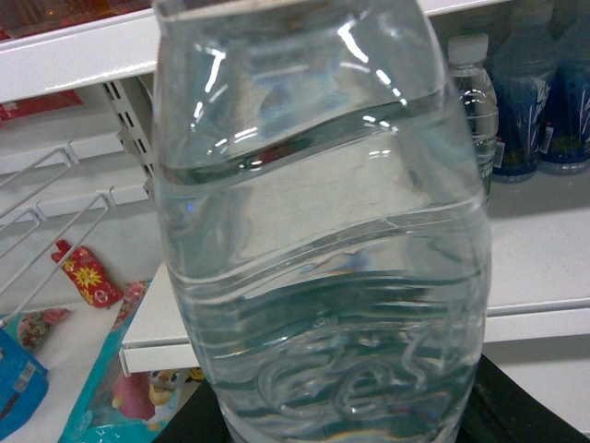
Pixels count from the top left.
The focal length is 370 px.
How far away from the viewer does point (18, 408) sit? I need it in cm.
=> around 61.7 cm
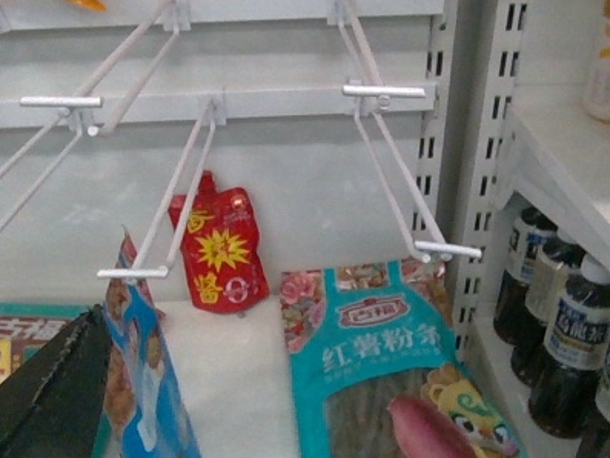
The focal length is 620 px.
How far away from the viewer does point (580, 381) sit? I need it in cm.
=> around 59.7 cm
